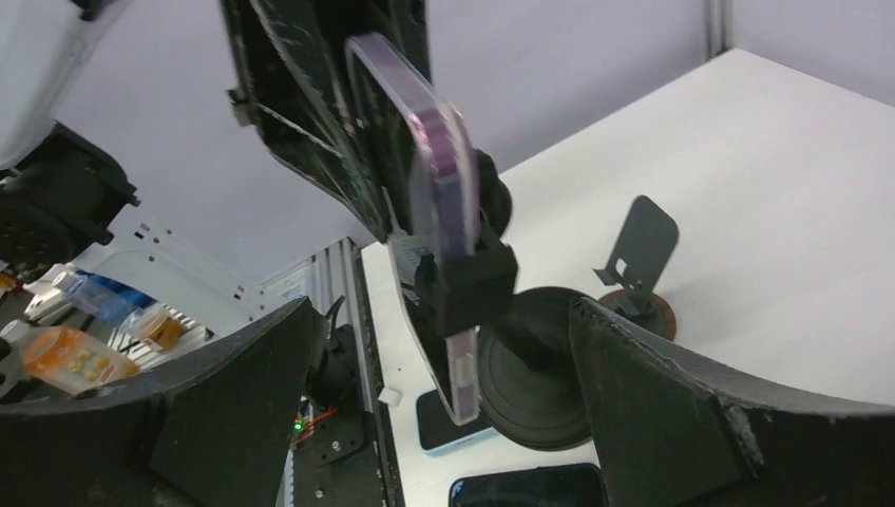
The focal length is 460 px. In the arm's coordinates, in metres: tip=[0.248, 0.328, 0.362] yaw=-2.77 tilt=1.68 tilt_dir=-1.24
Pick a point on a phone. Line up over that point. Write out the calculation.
Phone: pixel (548, 486)
Going straight down, the gripper lands at: (440, 306)
Offset right in the image ≈ -0.038 m, ignoring height (the point only appears right of the landing spot because of the viewpoint)
Offset up in the image ≈ 0.056 m, ignoring height (the point only appears below the landing spot because of the viewpoint)
Image right, in the arm's axes = (cos(yaw), sin(yaw)) = (cos(-2.77), sin(-2.77)) = (-0.932, -0.363)
Image up, in the arm's axes = (-sin(yaw), cos(yaw)) = (0.363, -0.932)
Move = offset right × image right + offset up × image up = -0.038 × (-0.932, -0.363) + 0.056 × (0.363, -0.932) = (0.056, -0.038) m
Goal = tip + move = (0.248, 0.328) + (0.056, -0.038) = (0.304, 0.290) m
Length of the move = √(0.056² + (-0.038)²) = 0.068 m
Lined up already (within 0.02 m)? 0.068 ≥ 0.02, so no
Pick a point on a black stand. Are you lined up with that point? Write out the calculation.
Black stand: pixel (647, 238)
Going straight down, the gripper lands at: (440, 306)
Offset right in the image ≈ 0.108 m
Offset up in the image ≈ 0.214 m
Image right, in the arm's axes = (cos(yaw), sin(yaw)) = (cos(-2.77), sin(-2.77)) = (-0.932, -0.363)
Image up, in the arm's axes = (-sin(yaw), cos(yaw)) = (0.363, -0.932)
Move = offset right × image right + offset up × image up = 0.108 × (-0.932, -0.363) + 0.214 × (0.363, -0.932) = (-0.023, -0.239) m
Goal = tip + move = (0.248, 0.328) + (-0.023, -0.239) = (0.225, 0.089) m
Length of the move = √((-0.023)² + (-0.239)²) = 0.240 m
Lined up (within 0.02 m)? 0.240 ≥ 0.02, so no
